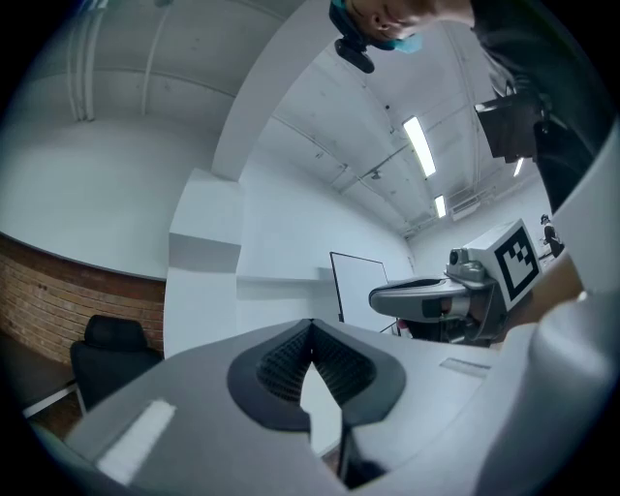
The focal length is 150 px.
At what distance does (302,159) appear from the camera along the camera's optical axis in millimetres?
1931

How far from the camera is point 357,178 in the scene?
89.31 inches

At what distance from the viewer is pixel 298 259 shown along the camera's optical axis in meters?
1.310

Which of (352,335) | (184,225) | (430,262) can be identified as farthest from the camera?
(430,262)

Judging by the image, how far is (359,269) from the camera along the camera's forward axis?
1.599m

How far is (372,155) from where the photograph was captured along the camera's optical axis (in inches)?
80.93

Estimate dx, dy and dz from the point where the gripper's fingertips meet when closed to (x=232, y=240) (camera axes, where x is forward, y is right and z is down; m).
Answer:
(0.687, -0.451, -0.090)

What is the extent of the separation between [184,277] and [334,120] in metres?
2.308

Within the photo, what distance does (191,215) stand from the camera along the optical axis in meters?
0.683

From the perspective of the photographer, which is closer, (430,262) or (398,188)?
(398,188)

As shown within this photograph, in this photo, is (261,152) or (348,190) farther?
(348,190)

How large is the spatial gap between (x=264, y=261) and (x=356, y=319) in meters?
0.956

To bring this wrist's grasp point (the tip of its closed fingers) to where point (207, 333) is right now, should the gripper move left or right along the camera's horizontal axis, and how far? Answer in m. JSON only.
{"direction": "left", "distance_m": 0.560}

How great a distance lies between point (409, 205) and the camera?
11.078 ft

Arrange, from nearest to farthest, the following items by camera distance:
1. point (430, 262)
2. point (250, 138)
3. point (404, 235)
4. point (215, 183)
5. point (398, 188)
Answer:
point (250, 138) < point (215, 183) < point (398, 188) < point (430, 262) < point (404, 235)

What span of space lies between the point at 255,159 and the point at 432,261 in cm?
538.2

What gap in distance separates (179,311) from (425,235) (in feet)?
19.754

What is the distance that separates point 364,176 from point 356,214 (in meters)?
0.711

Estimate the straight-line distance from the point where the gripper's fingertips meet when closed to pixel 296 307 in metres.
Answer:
1.252

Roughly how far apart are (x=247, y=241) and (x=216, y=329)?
63.4cm

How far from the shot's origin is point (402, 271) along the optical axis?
3207 millimetres

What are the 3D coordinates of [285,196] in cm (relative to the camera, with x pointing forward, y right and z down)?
(156.2, -26.2, -56.7)

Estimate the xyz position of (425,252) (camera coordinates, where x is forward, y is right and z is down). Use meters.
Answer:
(4.127, 3.908, 0.178)

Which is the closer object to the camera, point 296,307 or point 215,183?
point 215,183

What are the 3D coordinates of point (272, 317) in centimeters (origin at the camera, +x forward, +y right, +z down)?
(108.5, -28.9, 56.3)

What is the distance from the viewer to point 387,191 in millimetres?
2880

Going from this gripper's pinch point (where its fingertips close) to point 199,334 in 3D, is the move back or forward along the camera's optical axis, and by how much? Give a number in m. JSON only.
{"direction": "forward", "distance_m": 0.494}
